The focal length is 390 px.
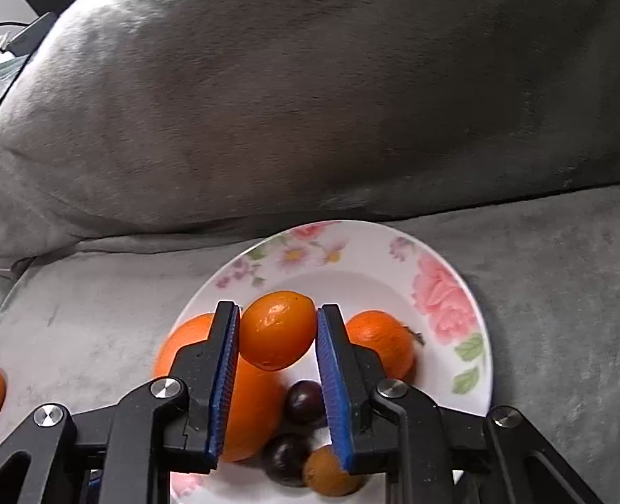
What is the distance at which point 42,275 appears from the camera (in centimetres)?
40.4

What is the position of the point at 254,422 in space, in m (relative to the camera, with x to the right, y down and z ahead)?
(-0.022, 0.075, 0.156)

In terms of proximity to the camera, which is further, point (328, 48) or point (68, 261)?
point (68, 261)

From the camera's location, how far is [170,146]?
205 millimetres

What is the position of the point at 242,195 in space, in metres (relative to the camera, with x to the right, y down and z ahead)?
(-0.042, -0.035, 0.237)

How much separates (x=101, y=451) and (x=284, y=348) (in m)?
0.069

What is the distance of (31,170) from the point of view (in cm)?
26.2

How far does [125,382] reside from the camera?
254 millimetres

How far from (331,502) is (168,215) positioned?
0.224 meters

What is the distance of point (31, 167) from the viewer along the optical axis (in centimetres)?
26.0

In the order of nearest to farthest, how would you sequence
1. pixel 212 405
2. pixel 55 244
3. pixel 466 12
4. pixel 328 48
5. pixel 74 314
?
1. pixel 212 405
2. pixel 466 12
3. pixel 328 48
4. pixel 74 314
5. pixel 55 244

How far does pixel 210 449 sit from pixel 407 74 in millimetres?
157

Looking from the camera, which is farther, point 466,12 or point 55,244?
point 55,244

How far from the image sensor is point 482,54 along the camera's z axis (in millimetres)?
139

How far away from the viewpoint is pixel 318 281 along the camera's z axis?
218 millimetres

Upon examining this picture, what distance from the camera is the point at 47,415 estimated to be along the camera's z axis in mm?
62

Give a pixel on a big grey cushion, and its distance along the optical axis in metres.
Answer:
(396, 60), 0.149 metres

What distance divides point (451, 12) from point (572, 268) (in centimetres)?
13.7
